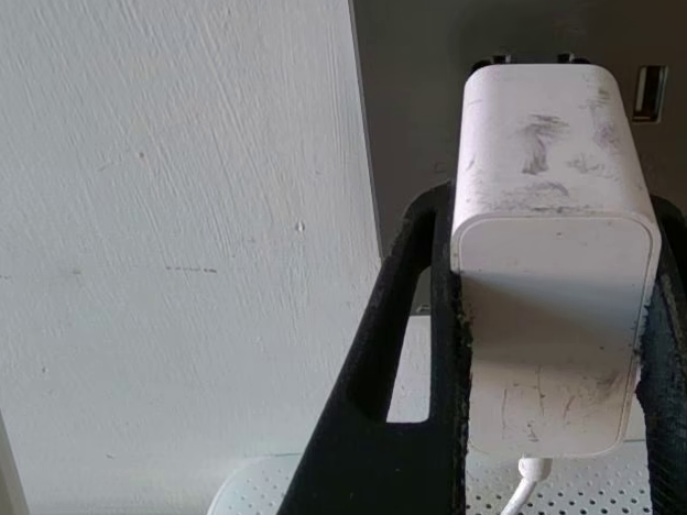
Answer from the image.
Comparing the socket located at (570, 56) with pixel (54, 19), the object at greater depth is pixel (54, 19).
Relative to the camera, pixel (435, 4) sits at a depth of 14.4 cm.
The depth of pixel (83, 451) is 26.6 cm.
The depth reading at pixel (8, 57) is 17.6 cm.
